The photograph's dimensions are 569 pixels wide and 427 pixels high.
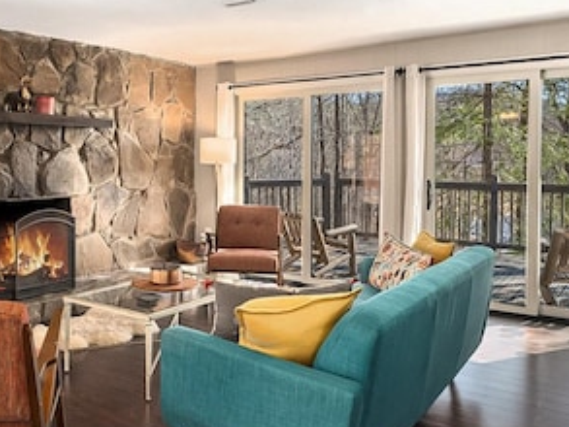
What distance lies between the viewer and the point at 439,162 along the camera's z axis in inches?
237

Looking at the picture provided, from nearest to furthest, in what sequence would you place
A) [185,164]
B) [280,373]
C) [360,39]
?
[280,373] → [360,39] → [185,164]

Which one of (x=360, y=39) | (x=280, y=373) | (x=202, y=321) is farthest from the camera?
(x=360, y=39)

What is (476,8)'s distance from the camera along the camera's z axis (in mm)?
4723

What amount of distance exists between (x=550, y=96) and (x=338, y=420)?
13.9 feet

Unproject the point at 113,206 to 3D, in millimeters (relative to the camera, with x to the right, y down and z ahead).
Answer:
(-1729, -63, 5996)

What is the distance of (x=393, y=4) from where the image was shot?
14.8 feet

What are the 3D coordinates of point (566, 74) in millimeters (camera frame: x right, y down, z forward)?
(2245, -1164, 5484)

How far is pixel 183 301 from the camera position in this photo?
3.91 meters

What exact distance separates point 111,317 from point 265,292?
1.27 metres

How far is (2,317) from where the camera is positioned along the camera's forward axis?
1905mm

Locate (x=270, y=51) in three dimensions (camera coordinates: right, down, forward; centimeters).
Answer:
(-15, -165, 619)

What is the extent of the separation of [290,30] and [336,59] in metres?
1.17

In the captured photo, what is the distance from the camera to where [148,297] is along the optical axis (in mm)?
3922

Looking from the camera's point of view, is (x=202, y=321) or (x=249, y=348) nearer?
(x=249, y=348)

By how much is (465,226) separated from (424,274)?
309cm

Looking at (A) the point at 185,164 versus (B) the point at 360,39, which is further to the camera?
(A) the point at 185,164

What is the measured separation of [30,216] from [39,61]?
4.55ft

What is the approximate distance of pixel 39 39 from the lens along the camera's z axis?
5.00 metres

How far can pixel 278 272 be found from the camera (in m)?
5.69

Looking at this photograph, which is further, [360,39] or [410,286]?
[360,39]

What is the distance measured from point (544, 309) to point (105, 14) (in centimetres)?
435

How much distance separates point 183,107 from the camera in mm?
6903
